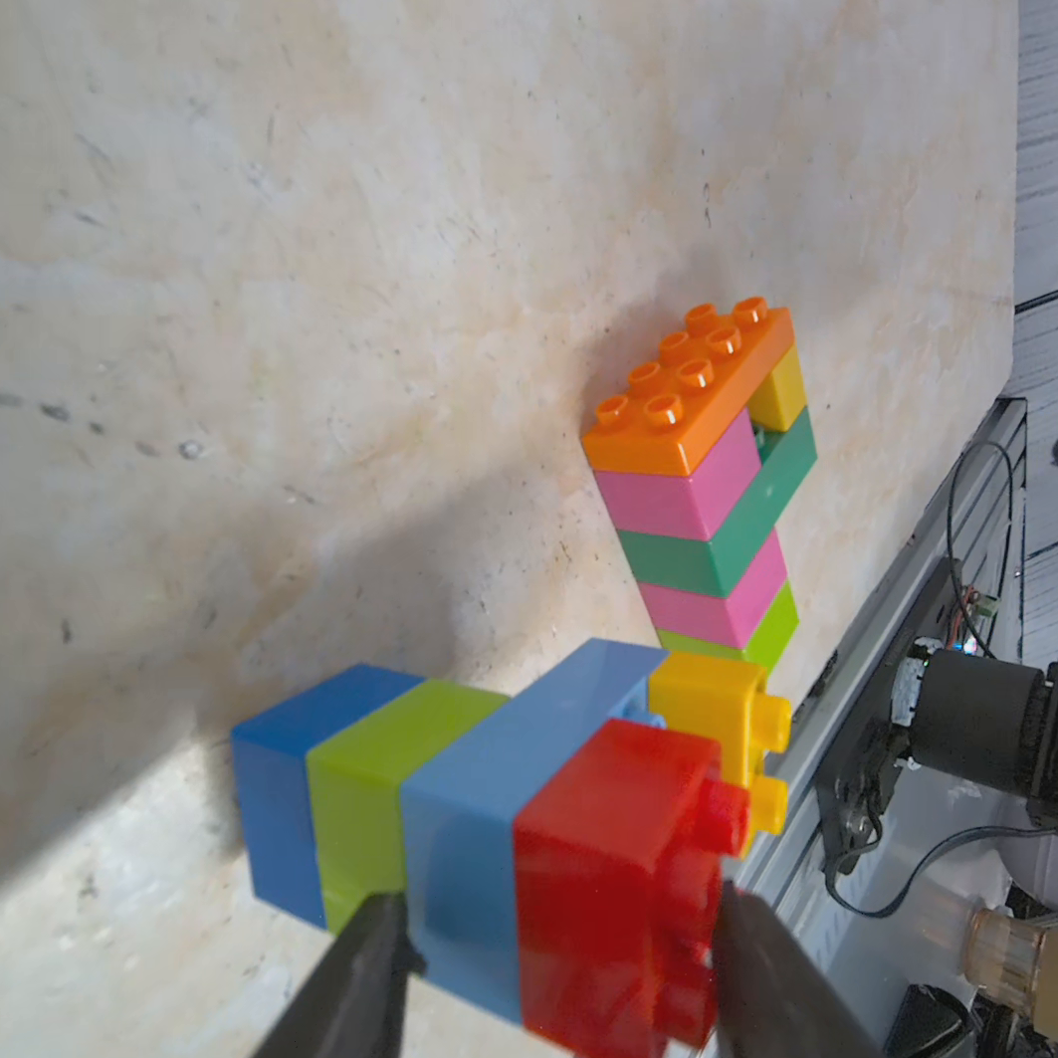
From one end to the other, the long orange lego brick near (x=661, y=427) is roughly 0.06 m.
